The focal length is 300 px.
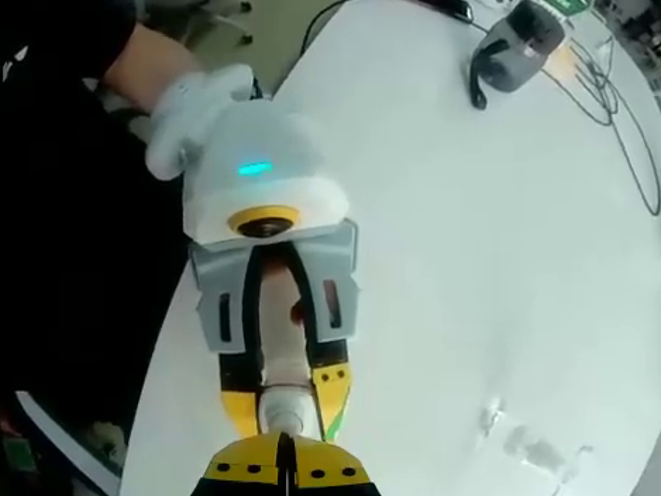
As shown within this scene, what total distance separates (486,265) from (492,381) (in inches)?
4.45

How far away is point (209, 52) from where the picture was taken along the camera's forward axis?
3.411 feet

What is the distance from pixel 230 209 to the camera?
0.101 metres

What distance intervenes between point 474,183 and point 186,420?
346 mm

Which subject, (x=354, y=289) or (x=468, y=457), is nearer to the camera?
(x=354, y=289)

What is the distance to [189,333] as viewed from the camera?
21.4 cm

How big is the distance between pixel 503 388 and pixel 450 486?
11.8 centimetres

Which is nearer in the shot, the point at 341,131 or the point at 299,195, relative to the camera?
the point at 299,195

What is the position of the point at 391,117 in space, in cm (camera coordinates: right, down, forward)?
(6.1, -12.8, 27.0)

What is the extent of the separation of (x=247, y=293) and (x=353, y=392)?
0.439ft

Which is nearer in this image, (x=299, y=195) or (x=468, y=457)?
(x=299, y=195)

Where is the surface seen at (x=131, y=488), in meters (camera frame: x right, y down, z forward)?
(-0.196, 0.236, 0.176)

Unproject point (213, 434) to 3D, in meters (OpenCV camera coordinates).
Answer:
(-0.096, 0.155, 0.202)

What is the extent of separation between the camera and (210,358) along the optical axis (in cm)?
21.3

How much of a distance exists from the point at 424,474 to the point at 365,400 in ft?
0.366

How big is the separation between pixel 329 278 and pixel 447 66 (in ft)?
1.035

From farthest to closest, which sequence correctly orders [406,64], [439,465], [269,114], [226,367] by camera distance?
1. [406,64]
2. [439,465]
3. [226,367]
4. [269,114]

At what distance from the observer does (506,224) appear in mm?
272

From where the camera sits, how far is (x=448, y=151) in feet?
0.898

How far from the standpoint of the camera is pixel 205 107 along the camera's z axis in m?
0.099

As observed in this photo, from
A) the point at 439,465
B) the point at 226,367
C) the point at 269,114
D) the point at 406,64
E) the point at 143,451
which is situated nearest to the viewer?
the point at 269,114

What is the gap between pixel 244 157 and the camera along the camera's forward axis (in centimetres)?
9.6

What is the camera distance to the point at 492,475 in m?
0.229
